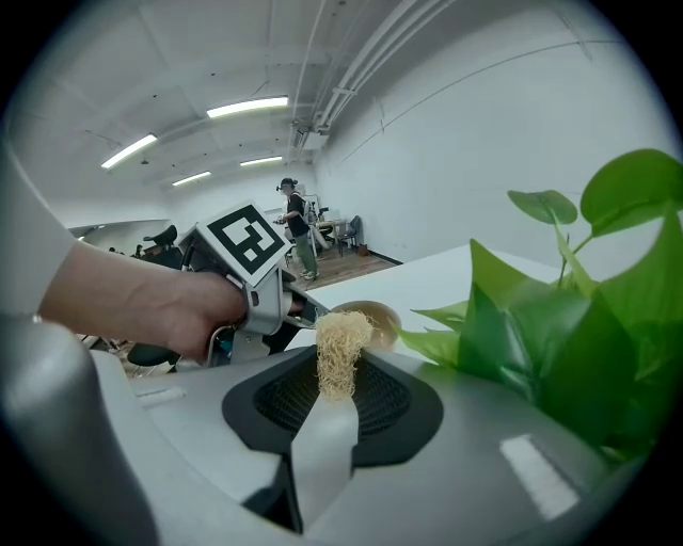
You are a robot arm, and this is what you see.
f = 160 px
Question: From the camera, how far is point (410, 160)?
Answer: 1.61 metres.

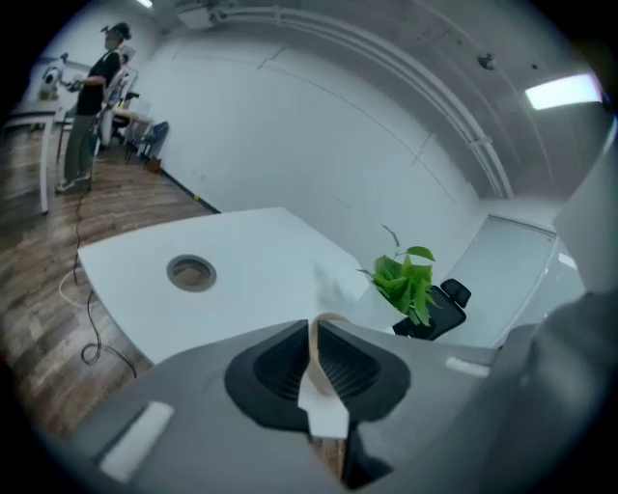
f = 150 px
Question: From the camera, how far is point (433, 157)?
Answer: 1.33 metres.

